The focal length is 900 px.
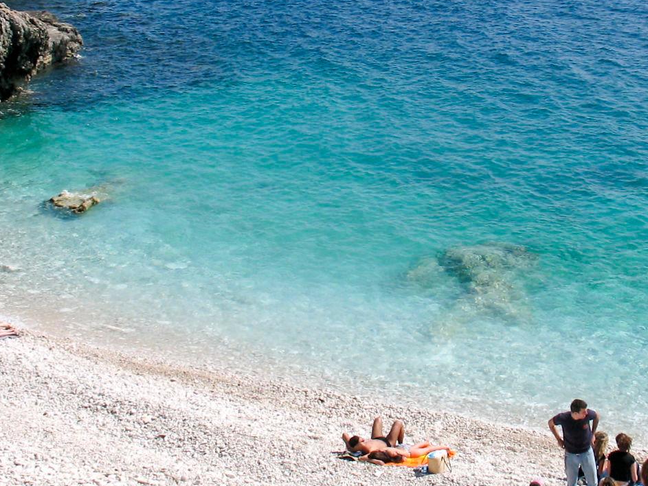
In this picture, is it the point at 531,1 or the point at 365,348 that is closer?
the point at 365,348

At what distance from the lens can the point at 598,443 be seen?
53.8 ft

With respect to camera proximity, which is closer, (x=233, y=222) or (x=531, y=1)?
(x=233, y=222)

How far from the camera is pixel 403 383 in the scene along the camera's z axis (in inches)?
846

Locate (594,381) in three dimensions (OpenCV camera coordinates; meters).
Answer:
(6.37, 3.24, 21.14)

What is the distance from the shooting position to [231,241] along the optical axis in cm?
2750

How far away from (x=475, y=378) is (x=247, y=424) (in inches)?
223

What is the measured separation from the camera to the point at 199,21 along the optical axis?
168 ft

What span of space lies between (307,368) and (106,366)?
4730mm

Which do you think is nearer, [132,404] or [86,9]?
[132,404]

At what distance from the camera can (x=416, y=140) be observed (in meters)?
33.8

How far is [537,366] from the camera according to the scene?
21.7 metres

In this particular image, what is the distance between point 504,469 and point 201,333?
9014 millimetres

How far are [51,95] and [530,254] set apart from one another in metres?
23.5

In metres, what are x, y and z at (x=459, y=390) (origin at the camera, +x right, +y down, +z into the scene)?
(3.17, 3.41, 21.12)

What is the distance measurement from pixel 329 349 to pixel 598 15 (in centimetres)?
3385

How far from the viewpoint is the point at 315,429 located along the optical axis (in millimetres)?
19447

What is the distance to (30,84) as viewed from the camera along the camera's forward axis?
134 feet

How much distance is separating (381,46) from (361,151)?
14.0 metres

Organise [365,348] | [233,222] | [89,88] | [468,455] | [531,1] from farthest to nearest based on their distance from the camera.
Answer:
[531,1] → [89,88] → [233,222] → [365,348] → [468,455]

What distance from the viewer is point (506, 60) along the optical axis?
42.3m

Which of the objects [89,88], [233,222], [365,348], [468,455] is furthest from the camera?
[89,88]

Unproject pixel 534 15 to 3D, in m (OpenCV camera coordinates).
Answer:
(11.93, -12.91, 49.39)
